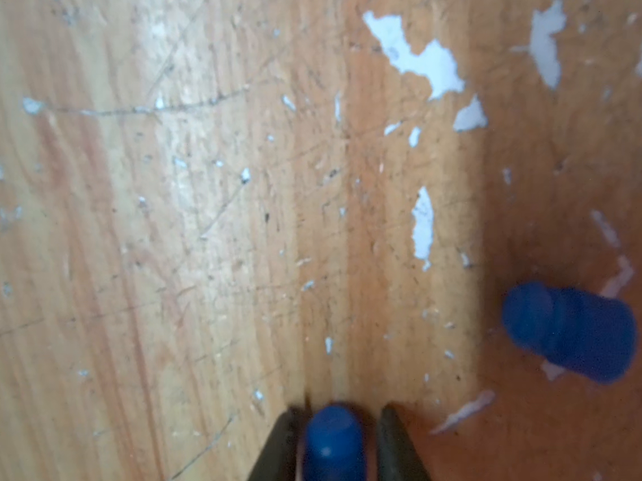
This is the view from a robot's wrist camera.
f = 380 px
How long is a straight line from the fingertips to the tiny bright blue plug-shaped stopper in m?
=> Approx. 0.011 metres.
